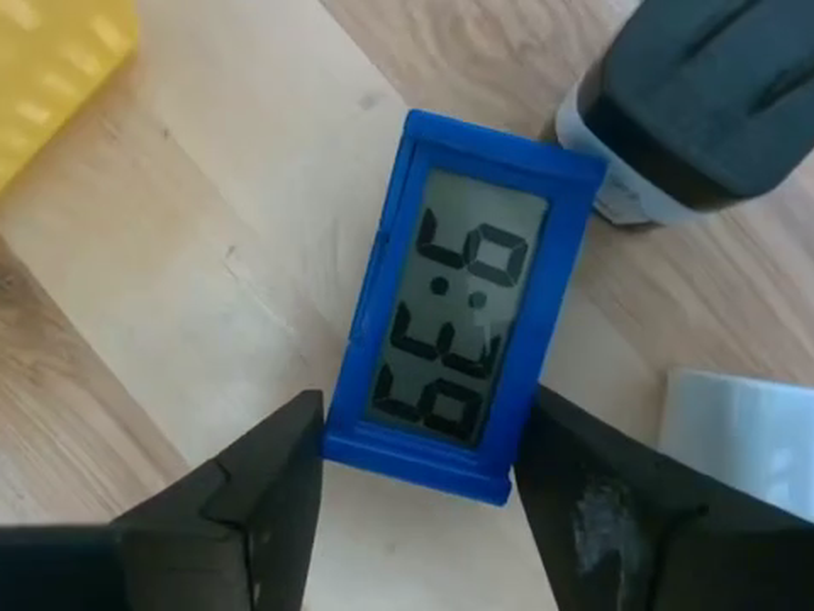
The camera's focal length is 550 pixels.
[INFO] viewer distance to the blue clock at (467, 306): 4 inches
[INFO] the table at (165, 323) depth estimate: 5 inches
